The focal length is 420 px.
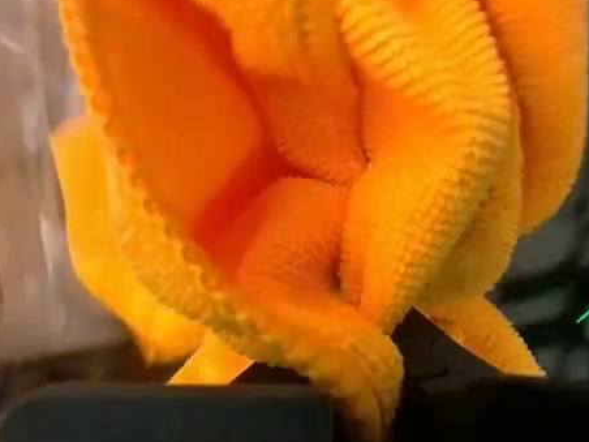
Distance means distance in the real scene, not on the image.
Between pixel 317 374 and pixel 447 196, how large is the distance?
1.50 inches

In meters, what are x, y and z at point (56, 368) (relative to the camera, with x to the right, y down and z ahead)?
(-0.153, 0.095, 0.274)

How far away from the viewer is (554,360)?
1.436 ft

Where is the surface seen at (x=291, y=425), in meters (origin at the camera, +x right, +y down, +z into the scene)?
(0.000, 0.017, 0.034)

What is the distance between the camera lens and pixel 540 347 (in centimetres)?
44.3

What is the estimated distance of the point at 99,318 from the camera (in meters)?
0.282

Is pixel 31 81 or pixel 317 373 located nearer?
pixel 317 373

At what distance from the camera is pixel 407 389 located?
0.203 feet

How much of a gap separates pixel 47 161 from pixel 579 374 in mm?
514

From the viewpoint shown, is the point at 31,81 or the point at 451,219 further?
the point at 31,81

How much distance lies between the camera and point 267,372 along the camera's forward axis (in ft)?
0.203

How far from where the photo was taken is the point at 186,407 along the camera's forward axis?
34mm

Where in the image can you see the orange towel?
(351, 363)

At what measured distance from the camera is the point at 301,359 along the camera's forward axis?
0.063 metres

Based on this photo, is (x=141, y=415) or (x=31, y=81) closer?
(x=141, y=415)

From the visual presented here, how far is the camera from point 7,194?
25.1 cm
